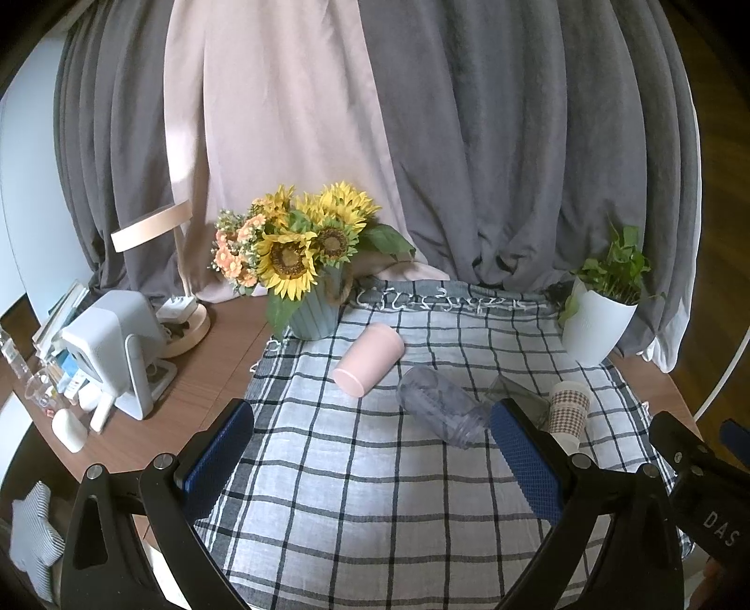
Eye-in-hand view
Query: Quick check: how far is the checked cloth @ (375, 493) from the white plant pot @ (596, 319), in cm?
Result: 44.4
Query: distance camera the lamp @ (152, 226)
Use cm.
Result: 36.2
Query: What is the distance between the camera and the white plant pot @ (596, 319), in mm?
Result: 388
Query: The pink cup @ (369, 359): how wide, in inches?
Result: 2.8
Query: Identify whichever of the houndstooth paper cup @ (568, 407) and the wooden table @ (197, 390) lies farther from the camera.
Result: wooden table
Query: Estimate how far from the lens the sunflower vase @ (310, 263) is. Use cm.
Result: 35.1
